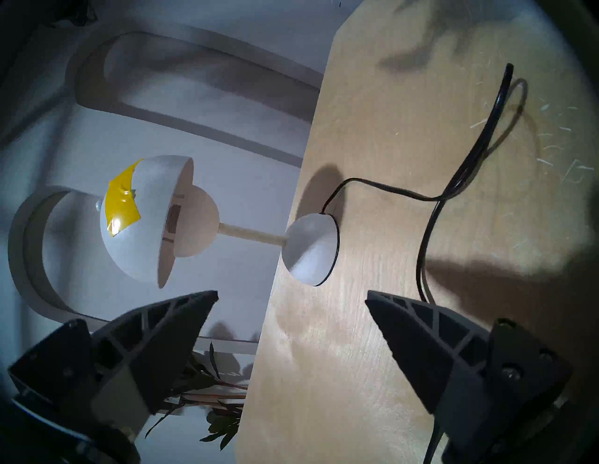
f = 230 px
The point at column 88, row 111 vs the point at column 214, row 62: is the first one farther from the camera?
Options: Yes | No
No
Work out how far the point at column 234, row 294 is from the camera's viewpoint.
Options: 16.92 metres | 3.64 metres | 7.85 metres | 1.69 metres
1.69 metres
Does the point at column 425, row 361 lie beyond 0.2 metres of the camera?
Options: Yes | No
No
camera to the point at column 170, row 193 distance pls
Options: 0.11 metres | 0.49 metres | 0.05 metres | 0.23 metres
0.23 metres
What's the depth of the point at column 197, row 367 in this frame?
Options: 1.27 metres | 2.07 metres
1.27 metres
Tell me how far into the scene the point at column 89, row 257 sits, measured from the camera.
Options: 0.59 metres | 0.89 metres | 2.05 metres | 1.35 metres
1.35 metres
